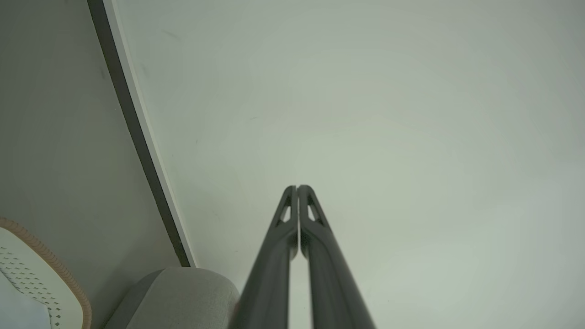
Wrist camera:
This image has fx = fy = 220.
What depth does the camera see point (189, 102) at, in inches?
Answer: 23.6
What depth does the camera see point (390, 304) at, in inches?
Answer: 41.3
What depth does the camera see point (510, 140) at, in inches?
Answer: 24.2
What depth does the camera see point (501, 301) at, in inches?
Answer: 39.8
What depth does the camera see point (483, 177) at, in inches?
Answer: 26.9
